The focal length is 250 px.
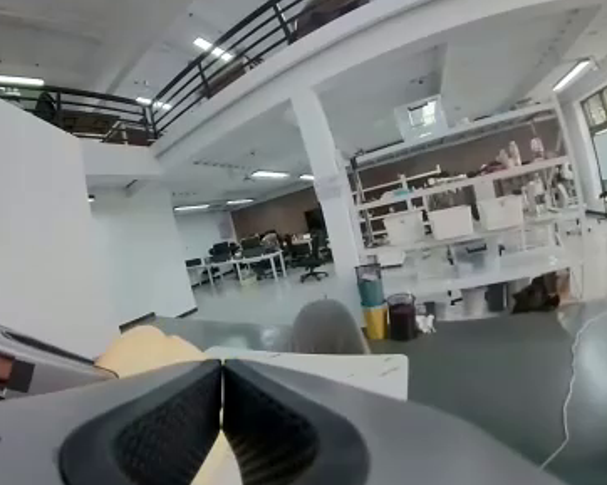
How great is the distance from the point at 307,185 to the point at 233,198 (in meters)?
1.808

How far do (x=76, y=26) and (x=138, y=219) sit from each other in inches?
166.56

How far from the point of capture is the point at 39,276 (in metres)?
0.790

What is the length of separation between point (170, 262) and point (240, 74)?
3655 millimetres

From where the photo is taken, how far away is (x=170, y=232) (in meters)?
4.615

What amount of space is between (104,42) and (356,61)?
16.351 ft

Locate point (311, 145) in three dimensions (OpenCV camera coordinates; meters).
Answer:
(0.099, -0.908, 2.355)

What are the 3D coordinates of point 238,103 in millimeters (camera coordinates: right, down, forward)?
(-639, -1559, 2541)

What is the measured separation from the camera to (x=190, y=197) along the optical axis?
5.184 m

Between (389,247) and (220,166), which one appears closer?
(389,247)

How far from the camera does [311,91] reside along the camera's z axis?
227.9 centimetres

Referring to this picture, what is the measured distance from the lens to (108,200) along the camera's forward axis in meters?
3.576

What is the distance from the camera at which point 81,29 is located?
2.701 meters

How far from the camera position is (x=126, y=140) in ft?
10.265

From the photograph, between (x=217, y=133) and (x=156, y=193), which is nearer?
(x=217, y=133)

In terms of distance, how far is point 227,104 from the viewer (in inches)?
99.44
